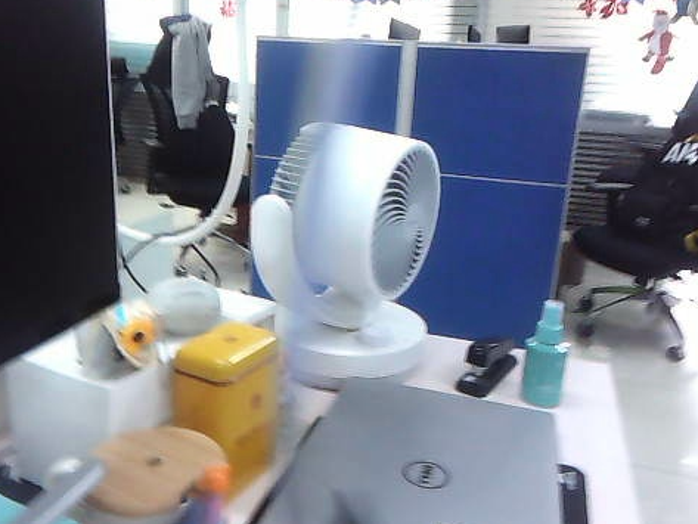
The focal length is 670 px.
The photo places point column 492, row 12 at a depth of 3.56 m.
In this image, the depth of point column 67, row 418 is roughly 0.54 m.
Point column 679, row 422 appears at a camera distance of 2.01 m.
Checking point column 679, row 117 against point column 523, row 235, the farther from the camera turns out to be point column 679, row 117.
